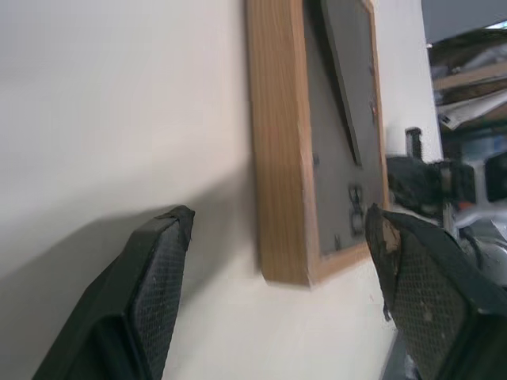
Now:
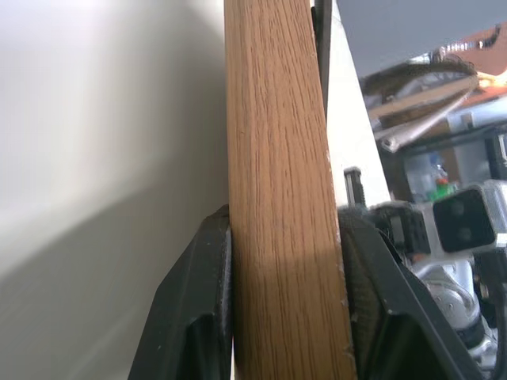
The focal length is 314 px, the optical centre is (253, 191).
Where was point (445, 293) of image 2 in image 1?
[494, 250]
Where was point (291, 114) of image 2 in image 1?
moved
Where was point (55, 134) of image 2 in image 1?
[169, 14]
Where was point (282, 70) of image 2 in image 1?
moved
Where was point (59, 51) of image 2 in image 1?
out of view
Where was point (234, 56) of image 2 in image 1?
moved
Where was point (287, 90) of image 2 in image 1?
moved
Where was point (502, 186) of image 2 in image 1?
out of view
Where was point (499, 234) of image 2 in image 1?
out of view
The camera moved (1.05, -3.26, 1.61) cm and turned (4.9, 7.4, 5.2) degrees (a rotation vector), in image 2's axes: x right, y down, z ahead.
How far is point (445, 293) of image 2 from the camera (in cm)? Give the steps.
Match in image 1: (494, 250)
Lens distortion: small
With the camera's turn undone = (494, 250) rotated by (-4.9, -7.4, -5.2) degrees = (443, 253)
Parallax in y = 253 - 293 = -40 px
Pixels from centre = 253 - 191 = 62 px
Depth = (focal length * move down - pixels from centre * move ahead) / parallax = (314 * (-3.26) - 62 * 1.61) / (-40) = (-1023.64 - 99.82) / (-40) = -1123.46 / (-40) = 28.1 cm
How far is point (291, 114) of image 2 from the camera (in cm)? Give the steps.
Match in image 1: it moved, so can't triangulate
Depth by eye ≈ 8.4 cm
